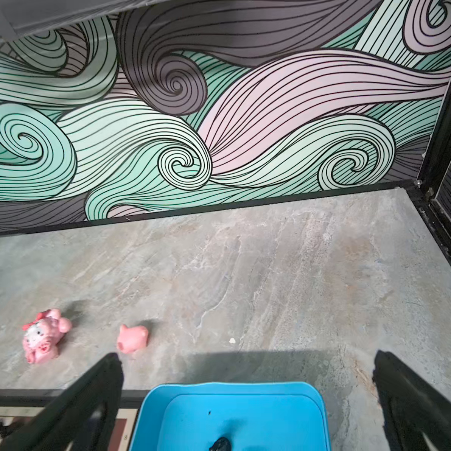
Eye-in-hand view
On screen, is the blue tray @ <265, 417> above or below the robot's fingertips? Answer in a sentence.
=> In the camera image, the blue tray @ <265, 417> is below the robot's fingertips.
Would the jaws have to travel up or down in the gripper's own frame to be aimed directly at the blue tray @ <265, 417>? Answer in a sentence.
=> You'd move down.
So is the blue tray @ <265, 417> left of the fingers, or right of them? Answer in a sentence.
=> For the blue tray @ <265, 417>, it's right.
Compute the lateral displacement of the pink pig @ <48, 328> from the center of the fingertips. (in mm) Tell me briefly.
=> Just about 284 mm to the left.
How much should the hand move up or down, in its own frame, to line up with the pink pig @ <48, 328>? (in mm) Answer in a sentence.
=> It's 210 mm down.
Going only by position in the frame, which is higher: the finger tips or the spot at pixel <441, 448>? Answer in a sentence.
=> The finger tips are higher in the frame.
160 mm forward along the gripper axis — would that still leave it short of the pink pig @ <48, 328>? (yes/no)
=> yes
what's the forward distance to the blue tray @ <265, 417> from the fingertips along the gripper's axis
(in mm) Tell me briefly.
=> Approx. 99 mm.
